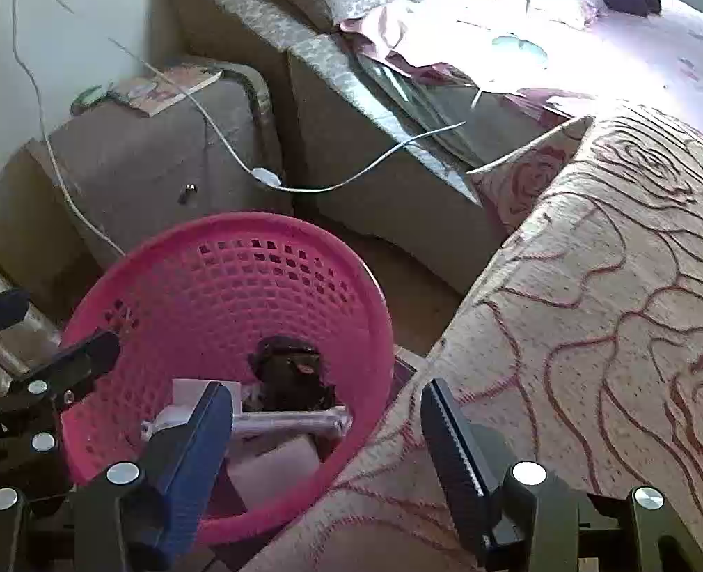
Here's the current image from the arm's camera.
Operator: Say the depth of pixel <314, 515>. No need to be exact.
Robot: 5in
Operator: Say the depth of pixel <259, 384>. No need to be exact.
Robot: 14in
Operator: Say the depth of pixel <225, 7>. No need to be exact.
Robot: 29in
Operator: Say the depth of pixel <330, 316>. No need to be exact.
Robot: 12in
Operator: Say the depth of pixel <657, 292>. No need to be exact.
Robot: 6in
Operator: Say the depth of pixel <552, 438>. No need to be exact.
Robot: 5in
